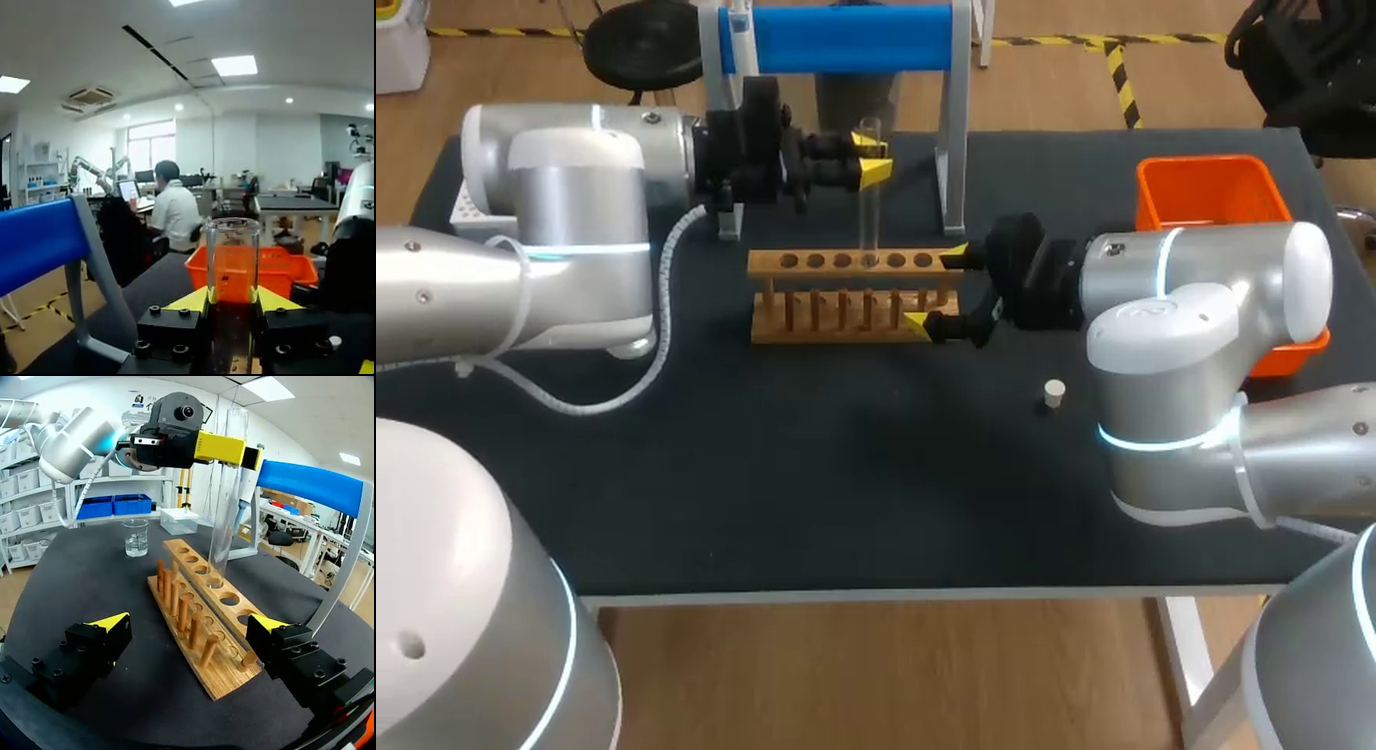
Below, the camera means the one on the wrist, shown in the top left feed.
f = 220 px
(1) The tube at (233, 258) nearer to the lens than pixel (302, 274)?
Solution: Yes
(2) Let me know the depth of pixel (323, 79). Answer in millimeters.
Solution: It's about 2807 mm away.
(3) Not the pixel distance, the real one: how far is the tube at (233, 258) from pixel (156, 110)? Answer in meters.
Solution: I'd say 5.062 m.
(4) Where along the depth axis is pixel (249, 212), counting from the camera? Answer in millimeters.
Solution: Roughly 2552 mm from the viewpoint.
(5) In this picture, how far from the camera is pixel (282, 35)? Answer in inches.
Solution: About 75.3 in.
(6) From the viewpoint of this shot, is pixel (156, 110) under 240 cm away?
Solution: No
